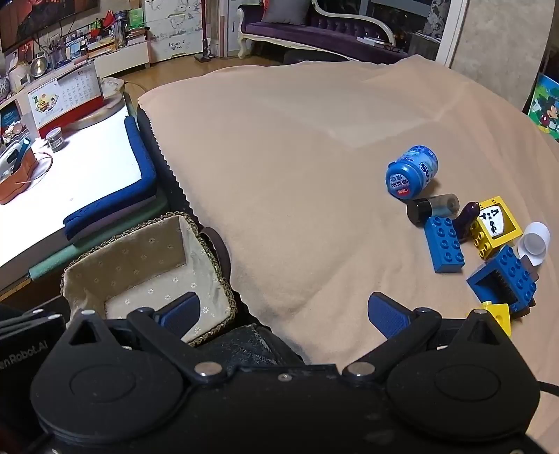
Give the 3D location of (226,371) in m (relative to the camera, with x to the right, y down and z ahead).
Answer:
(-0.014, 0.034, 0.055)

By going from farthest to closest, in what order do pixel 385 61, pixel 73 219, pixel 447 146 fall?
1. pixel 385 61
2. pixel 447 146
3. pixel 73 219

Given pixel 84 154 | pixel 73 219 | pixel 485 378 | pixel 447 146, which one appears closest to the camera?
pixel 485 378

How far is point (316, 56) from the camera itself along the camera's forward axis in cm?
119.1

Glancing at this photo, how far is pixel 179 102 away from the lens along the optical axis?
495 millimetres

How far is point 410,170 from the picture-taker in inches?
10.96

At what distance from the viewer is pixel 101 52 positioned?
4.943 feet

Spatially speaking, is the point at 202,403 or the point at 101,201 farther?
the point at 101,201

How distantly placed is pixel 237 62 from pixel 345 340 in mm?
2410

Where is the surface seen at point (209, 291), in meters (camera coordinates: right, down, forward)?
(-0.102, 0.081, 0.330)

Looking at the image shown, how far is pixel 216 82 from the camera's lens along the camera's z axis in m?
0.580

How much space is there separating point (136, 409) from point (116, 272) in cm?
36.9

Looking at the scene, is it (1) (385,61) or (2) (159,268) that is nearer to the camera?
(2) (159,268)

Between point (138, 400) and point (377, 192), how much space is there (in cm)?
31.8

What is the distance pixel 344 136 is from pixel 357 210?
166 millimetres

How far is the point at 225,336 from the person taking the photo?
24.9 cm

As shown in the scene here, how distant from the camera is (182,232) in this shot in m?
0.359

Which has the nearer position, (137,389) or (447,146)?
(137,389)

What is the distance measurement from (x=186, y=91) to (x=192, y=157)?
0.288 m

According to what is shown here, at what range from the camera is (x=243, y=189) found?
32.6 centimetres

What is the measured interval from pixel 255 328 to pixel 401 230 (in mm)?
191

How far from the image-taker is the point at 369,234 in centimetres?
27.3

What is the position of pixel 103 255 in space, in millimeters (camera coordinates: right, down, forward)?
(-261, 37, 303)
